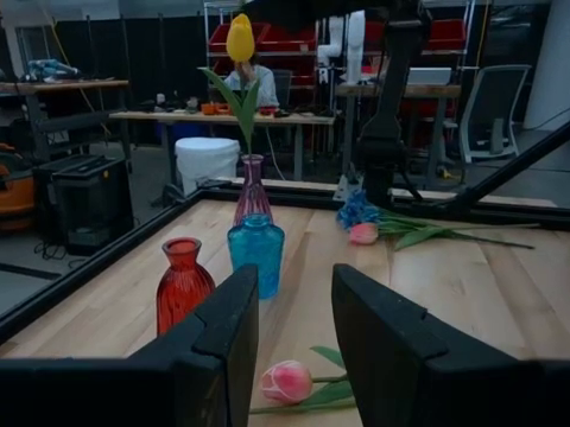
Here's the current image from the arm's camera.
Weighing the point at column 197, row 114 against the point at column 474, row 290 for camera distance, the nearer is the point at column 474, row 290.
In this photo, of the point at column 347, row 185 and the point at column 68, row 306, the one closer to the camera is the point at column 68, row 306.
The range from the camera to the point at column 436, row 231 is 67.1 cm.
